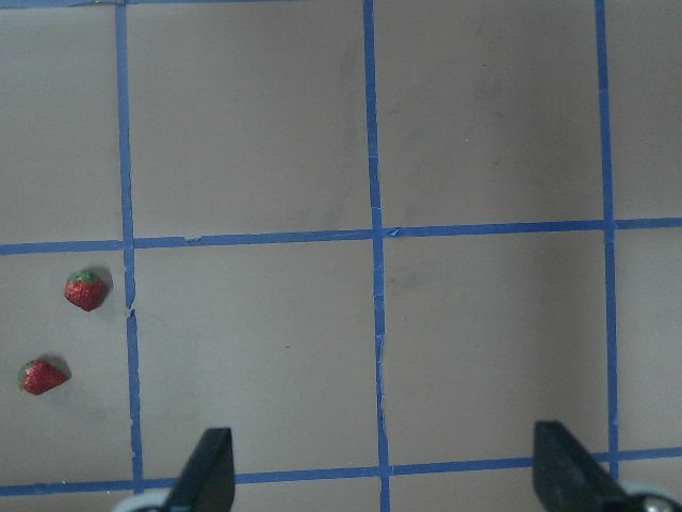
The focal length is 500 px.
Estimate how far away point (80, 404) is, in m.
0.482
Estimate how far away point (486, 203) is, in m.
0.494
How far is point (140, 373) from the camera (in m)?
0.484
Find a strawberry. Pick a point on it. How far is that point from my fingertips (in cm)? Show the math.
Where the fingertips would meet: pixel (380, 435), depth ≈ 16.0 cm
Strawberry: pixel (38, 376), depth ≈ 45.6 cm
Ahead = object depth − fingertip depth = 45.6 − 16.0 = 29.6 cm
Right of the fingertips ≈ -29.2 cm
Down from the fingertips ≈ 5.2 cm
Straight-line distance = √(ahead² + right² + down²) = √(29.6² + (-29.2)² + 5.2²) = 41.9 cm
